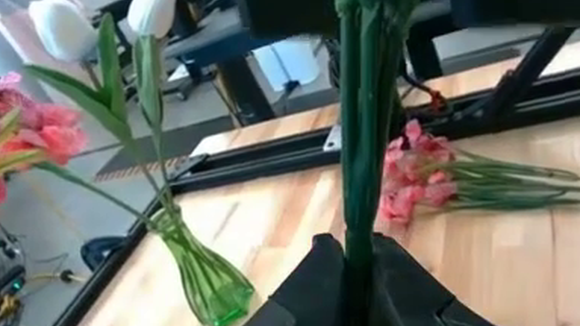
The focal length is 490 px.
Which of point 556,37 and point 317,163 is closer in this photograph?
point 556,37

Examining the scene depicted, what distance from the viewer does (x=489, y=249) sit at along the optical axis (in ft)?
1.391

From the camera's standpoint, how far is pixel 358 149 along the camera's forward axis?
0.296 feet

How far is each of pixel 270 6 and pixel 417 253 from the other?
1.291 ft

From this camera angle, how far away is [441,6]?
814 mm

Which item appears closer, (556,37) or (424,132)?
(556,37)

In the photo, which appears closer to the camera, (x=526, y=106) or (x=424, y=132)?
(x=526, y=106)

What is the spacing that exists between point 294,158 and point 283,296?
61.8cm

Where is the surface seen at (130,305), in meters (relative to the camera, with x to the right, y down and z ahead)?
(-0.192, 0.172, 0.593)

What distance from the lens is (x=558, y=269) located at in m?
0.377

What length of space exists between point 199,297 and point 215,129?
2.903 meters

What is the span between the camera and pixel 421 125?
1.975ft

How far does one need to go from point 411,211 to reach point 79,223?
307.3cm

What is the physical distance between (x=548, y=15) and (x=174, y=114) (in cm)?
407.2

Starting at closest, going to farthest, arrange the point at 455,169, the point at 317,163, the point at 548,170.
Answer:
the point at 548,170
the point at 455,169
the point at 317,163

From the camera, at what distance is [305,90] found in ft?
11.310

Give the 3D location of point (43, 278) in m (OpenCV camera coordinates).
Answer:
(-1.373, 0.641, 2.739)

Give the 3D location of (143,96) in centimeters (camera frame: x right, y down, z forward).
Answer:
(-12.5, -5.7, 42.2)

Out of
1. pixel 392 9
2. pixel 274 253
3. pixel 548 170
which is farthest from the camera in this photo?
pixel 274 253

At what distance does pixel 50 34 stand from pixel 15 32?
5161mm

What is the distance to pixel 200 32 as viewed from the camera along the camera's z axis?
3.484 feet

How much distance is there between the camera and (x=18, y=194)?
420.6 cm

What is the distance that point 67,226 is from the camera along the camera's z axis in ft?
10.529
